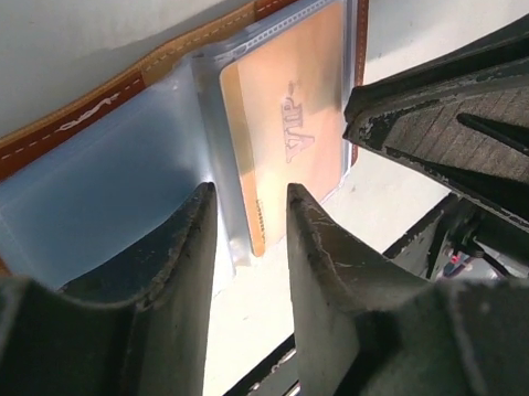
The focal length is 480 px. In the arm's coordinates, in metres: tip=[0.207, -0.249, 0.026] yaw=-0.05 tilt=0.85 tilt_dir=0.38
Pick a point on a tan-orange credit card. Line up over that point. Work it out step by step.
Tan-orange credit card: at (283, 83)
Going straight down, the gripper lands at: (226, 179)
Error right in the image ≈ 0.027 m
Error up in the image ≈ 0.025 m
Image right, in the arm's axes = (cos(yaw), sin(yaw)) = (cos(-0.05), sin(-0.05)) = (0.999, -0.050)
Image up, in the arm's axes = (-sin(yaw), cos(yaw)) = (0.050, 0.999)
Move = error right · image right + error up · image up = 0.027 · (0.999, -0.050) + 0.025 · (0.050, 0.999) = (0.028, 0.024) m
Goal = tip + move = (0.207, -0.249) + (0.028, 0.024) = (0.235, -0.225) m
Length of the move = √(0.028² + 0.024²) = 0.037 m
Lined up before moving (within 0.02 m)? 0.037 ≥ 0.02, so no
